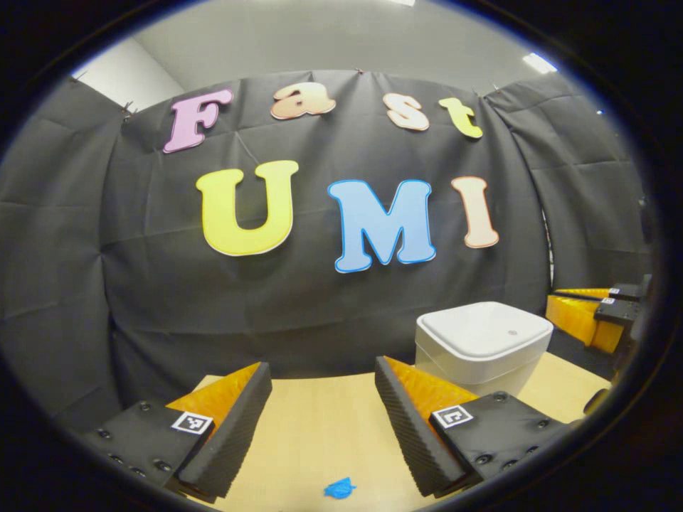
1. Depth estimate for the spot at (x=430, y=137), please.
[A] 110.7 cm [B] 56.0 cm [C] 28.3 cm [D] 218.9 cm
B
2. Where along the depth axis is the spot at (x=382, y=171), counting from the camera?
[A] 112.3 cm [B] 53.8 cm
B
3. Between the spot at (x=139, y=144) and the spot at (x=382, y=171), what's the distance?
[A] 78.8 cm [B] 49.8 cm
A
